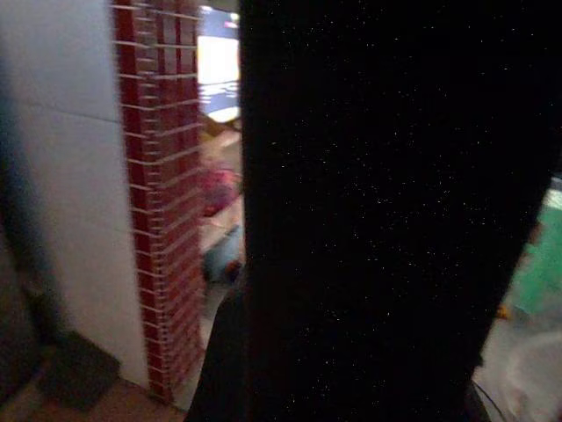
From this vantage point, how far off is the point at (151, 337) in inches? Leave out the unit.
31.9
Which has the larger distance to the camera, the point at (268, 12) or the point at (129, 212)?
point at (129, 212)
Please report the distance between the lens and the point at (173, 142). [inches] Leave out the unit.
25.6
